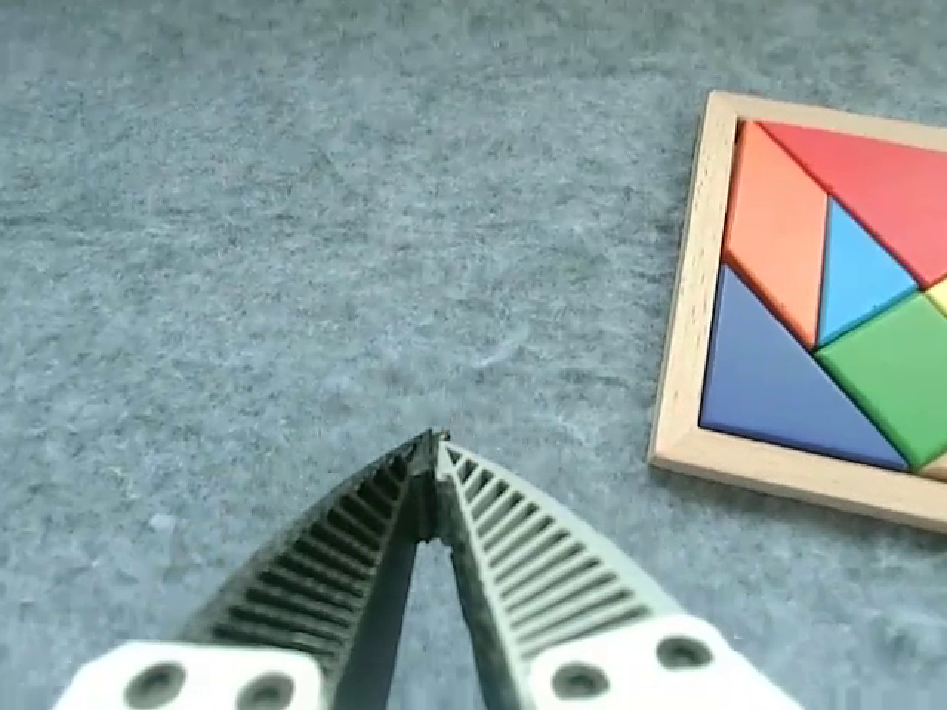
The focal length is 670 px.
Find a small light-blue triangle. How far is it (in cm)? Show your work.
Pixel: (863, 280)
Edge pixels: (822, 273), (914, 281)
Size in the image = √((914 − 822)² + (281 − 273)²) = 92 px
Physical size ≈ 2.3 cm
Depth = focal length × physical size / size in the image = 670 × 2.3 / 92 = 16.7 cm
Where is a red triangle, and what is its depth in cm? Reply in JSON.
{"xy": [890, 184], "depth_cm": 18.6}
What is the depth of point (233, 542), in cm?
16.1
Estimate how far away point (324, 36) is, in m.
0.23
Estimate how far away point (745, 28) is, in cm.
22.6
